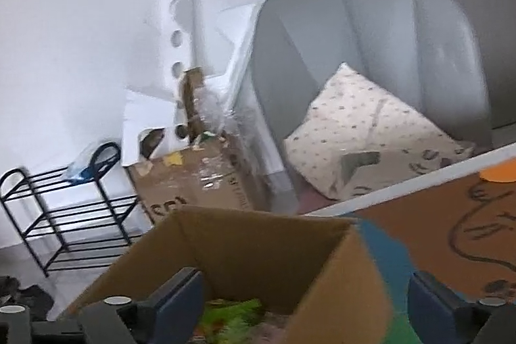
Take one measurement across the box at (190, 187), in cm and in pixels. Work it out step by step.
True span ~ 42.3 cm
Edge pixels: (142, 204), (250, 168)
Apparent span = sqrt((250 - 142)**2 + (204 - 168)**2) = 114 px
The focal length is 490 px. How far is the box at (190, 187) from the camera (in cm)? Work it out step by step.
Distance = focal length * true span / apparent span = 490 * 42.3 / 114 = 181.8 cm
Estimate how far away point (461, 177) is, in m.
0.466
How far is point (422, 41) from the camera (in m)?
0.976
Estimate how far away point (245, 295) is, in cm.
35.7
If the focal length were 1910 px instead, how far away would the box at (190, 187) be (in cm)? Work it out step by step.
Distance = focal length * true span / apparent span = 1910 * 42.3 / 114 = 708.7 cm
